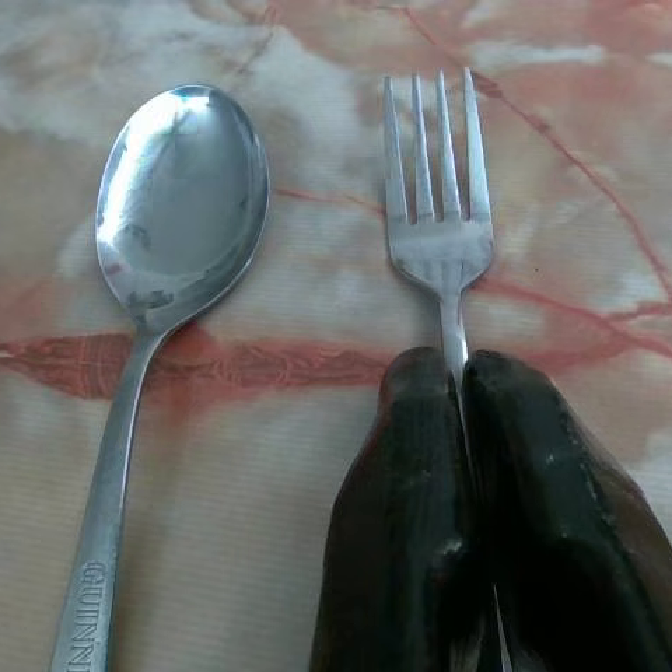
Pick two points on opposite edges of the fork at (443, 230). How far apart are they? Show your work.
Real span: about 2.4 cm
Edges: (389, 236), (490, 226)
Span in pixels = sqrt((490 - 389)^2 + (236 - 226)^2) = 101 px
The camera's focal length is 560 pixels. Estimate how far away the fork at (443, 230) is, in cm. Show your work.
Depth = focal length * real span / span in pixels = 560 * 2.4 / 101 = 13.3 cm
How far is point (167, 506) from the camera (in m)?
0.106
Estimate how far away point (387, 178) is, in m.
0.140
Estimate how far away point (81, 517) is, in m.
0.106
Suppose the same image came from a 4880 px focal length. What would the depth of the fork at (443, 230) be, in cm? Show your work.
Depth = focal length * real span / span in pixels = 4880 * 2.4 / 101 = 116.0 cm
